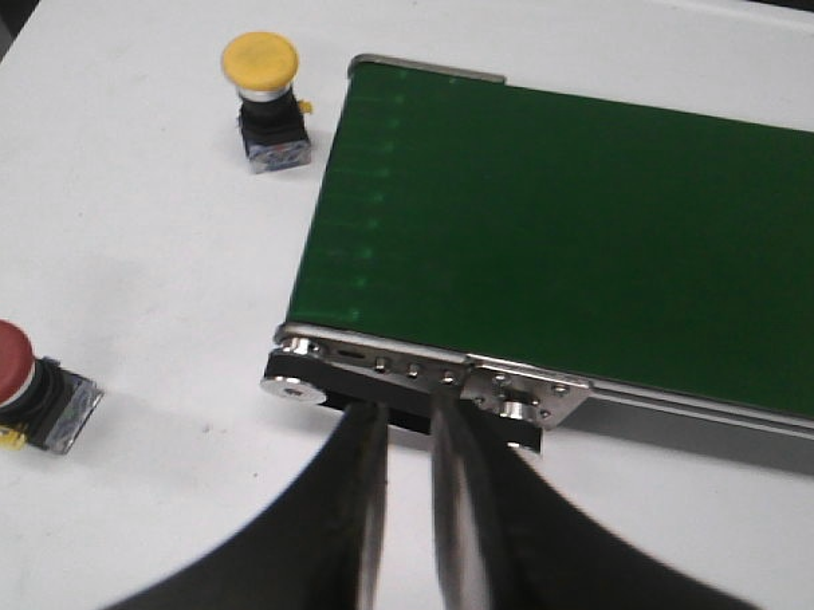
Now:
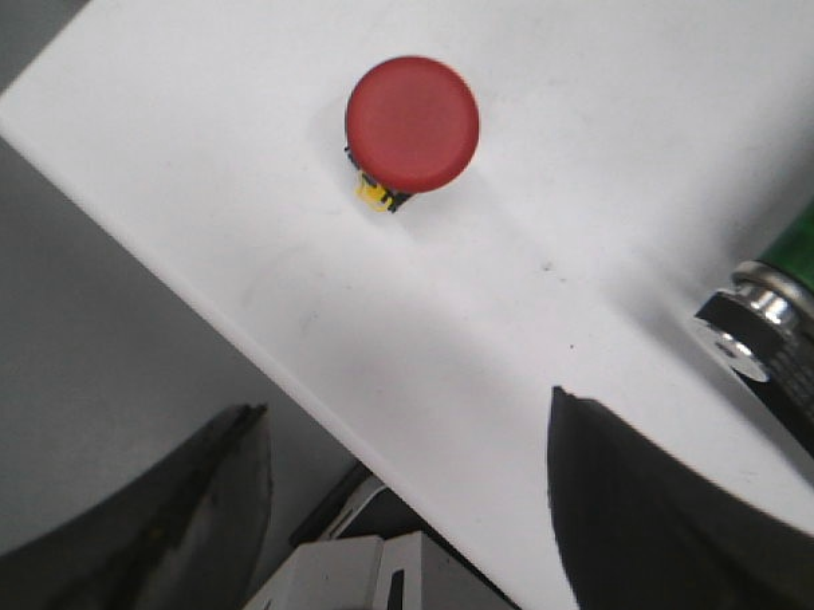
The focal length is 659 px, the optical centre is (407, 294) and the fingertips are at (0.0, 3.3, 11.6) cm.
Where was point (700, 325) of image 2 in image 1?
[265, 382]
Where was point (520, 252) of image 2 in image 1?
[180, 430]
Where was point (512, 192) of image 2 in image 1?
[154, 392]
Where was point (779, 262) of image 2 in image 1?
[293, 317]
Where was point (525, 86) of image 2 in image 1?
[129, 322]
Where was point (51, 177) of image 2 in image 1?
out of view
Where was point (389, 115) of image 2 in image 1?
out of view
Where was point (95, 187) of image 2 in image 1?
out of view
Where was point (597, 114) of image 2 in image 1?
[192, 313]
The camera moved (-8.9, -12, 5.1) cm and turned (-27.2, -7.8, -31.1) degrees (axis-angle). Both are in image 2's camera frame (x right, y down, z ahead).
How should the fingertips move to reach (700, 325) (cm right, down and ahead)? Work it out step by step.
In image 1: (265, 382)
Lens distortion: small
Corrected for the turn = (265, 382) rotated by (27.2, 7.8, 31.1) degrees = (408, 8)
Parallax in y = 8 - 325 = -317 px
Pixels from centre = 8 - 294 = -286 px
Depth = (focal length * move down - pixels from centre * move ahead) / parallax = (659 * (-12) - (-286) * 5.1) / (-317) = (-7908 - (-1458.6)) / (-317) = -6449.4 / (-317) = 20.3 cm
Right of the camera = (x - centre x) * depth / focal length = (700 - 407) * 20.3 / 659 = 9.0 cm
Down from the camera = (y - centre y) * depth / focal length = (325 - 294) * 20.3 / 659 = 1.0 cm
Offset = (right, down, depth) - fingertips = (9.0, 1.0, 20.3) - (0.0, 3.3, 11.6) = (9.0, -2.3, 8.7) cm
If I closed now, would that point be between the fingertips? no
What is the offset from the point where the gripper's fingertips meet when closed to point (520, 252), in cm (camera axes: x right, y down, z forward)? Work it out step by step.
In image 1: (180, 430)
Lens distortion: small
Corrected for the turn = (180, 430) rotated by (27.2, 7.8, 31.1) degrees = (312, 9)
Parallax in y = 9 - 252 = -243 px
Pixels from centre = 9 - 294 = -285 px
Depth = (focal length * move down - pixels from centre * move ahead) / parallax = (659 * (-12) - (-285) * 5.1) / (-243) = (-7908 - (-1453.5)) / (-243) = -6454.5 / (-243) = 26.6 cm
Right of the camera = (x - centre x) * depth / focal length = (520 - 407) * 26.6 / 659 = 4.6 cm
Down from the camera = (y - centre y) * depth / focal length = (252 - 294) * 26.6 / 659 = -1.7 cm
Offset = (right, down, depth) - fingertips = (4.6, -1.7, 26.6) - (0.0, 3.3, 11.6) = (4.6, -5.0, 15.0) cm
If I closed now, would that point be between the fingertips? no
